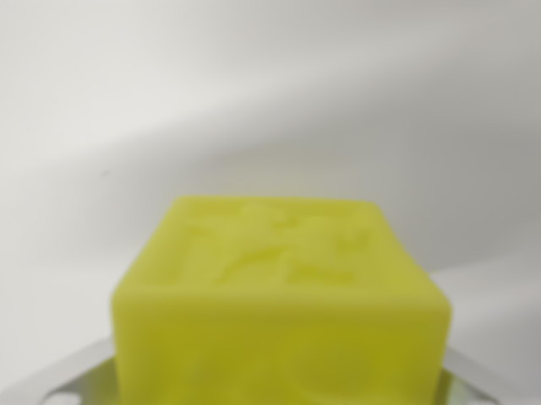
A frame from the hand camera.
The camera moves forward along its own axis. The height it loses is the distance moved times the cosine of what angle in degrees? 17°
